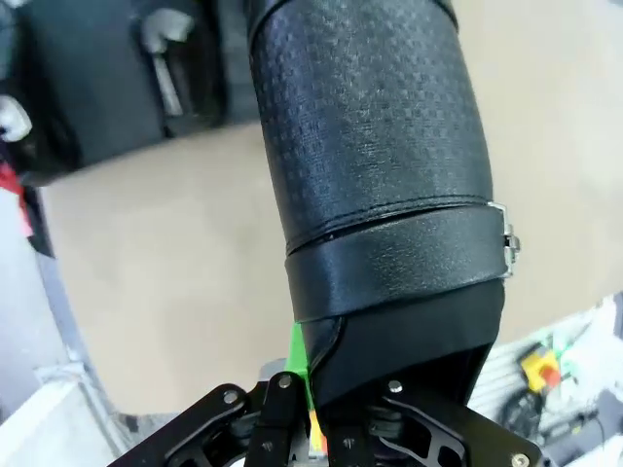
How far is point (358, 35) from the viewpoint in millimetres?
80

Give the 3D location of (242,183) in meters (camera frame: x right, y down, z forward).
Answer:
(-0.093, -0.071, 0.445)

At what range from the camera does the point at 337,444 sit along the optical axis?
0.079 meters

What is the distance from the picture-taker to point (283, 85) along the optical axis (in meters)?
0.092

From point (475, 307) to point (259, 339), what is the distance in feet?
1.431

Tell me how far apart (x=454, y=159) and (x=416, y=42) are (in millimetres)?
33

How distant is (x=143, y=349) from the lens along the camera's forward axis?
47.3 cm

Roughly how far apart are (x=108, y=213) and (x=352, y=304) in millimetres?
463

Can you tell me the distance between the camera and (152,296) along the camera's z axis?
0.461 m

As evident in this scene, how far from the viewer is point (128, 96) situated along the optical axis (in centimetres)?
34.2

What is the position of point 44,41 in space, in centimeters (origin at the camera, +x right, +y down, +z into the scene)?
(-33.0, -24.1, 28.8)

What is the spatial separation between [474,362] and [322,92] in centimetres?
8.8

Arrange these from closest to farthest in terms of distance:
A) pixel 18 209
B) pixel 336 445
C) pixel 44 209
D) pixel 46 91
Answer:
pixel 336 445 < pixel 46 91 < pixel 44 209 < pixel 18 209

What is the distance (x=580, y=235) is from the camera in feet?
1.631

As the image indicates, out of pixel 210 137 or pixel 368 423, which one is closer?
pixel 368 423

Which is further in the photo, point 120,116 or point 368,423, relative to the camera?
point 120,116

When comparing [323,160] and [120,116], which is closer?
[323,160]

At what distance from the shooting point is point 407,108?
0.266 feet

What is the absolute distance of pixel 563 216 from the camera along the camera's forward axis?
48.8 cm

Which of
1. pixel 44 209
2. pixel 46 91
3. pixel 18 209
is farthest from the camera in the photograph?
pixel 18 209

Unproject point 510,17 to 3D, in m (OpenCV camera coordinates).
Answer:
(0.313, -0.354, 0.425)

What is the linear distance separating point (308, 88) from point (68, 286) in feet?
1.747

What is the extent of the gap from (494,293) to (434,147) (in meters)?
0.041
